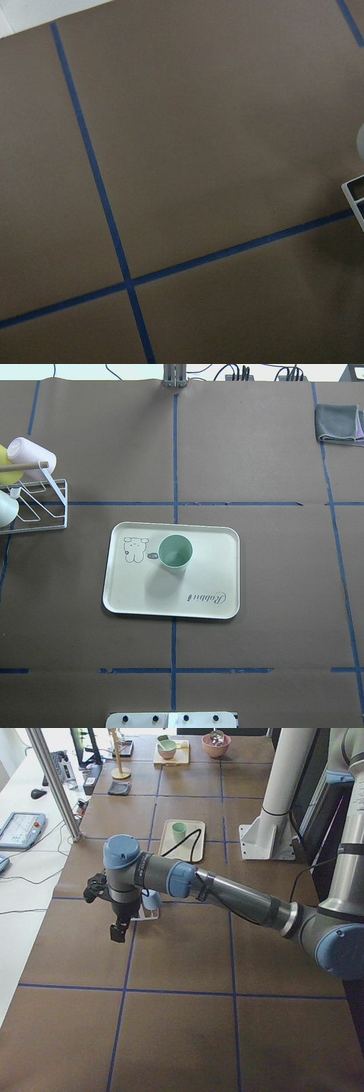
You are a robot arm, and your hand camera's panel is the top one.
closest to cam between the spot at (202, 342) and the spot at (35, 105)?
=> the spot at (202, 342)
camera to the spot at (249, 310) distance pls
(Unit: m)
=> roughly 0.435 m
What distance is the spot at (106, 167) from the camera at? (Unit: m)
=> roughly 0.483 m
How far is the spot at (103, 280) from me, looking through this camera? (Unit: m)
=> roughly 0.456 m
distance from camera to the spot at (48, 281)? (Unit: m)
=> roughly 0.462 m
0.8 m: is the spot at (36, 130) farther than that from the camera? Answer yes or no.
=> no
